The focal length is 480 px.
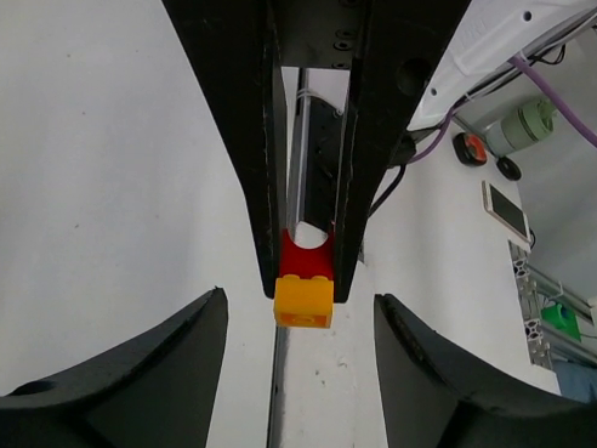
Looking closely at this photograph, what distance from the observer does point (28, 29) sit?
16.25 inches

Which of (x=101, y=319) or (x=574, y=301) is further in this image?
(x=574, y=301)

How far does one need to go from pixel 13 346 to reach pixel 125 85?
0.255 meters

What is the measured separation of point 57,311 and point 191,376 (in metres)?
0.268

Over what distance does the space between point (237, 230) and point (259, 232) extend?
1.129ft

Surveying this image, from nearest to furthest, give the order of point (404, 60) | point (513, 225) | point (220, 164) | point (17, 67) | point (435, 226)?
point (404, 60) < point (17, 67) < point (220, 164) < point (435, 226) < point (513, 225)

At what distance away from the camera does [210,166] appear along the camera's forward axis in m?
0.482

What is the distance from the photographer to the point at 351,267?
0.135m

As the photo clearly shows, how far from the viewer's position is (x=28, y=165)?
0.365m

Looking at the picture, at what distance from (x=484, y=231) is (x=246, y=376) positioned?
0.589 m

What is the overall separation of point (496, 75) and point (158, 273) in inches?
24.33

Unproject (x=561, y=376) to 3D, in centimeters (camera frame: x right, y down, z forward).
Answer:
(47.4, 27.5, 82.0)

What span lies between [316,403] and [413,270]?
0.898ft

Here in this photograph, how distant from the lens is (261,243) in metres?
0.133

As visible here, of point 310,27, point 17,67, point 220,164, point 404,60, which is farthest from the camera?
point 220,164

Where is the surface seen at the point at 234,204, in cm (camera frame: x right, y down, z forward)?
(-6.4, -1.9, 48.3)

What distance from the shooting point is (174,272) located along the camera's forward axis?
1.337ft

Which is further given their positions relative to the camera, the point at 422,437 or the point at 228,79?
the point at 228,79

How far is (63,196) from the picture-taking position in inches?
14.68

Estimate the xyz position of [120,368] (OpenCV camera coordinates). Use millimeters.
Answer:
(-32, 26, 86)

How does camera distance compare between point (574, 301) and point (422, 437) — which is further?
point (574, 301)

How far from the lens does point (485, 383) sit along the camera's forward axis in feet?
0.253

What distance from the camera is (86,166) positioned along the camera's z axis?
396 millimetres
